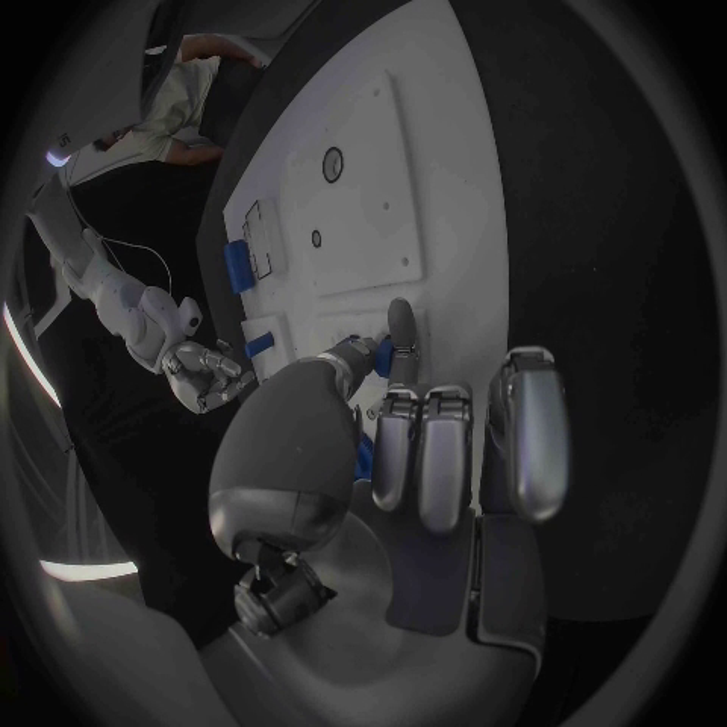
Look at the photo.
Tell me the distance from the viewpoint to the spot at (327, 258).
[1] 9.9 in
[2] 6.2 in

2

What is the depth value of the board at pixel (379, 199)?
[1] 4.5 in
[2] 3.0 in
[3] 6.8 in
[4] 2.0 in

1

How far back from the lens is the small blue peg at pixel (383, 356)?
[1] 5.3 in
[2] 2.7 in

1

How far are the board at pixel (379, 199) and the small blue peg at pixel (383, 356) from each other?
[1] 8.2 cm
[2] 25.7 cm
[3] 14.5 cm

1

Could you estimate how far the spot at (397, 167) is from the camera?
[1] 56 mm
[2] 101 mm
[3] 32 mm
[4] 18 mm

2

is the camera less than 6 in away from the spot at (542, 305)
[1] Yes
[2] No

1

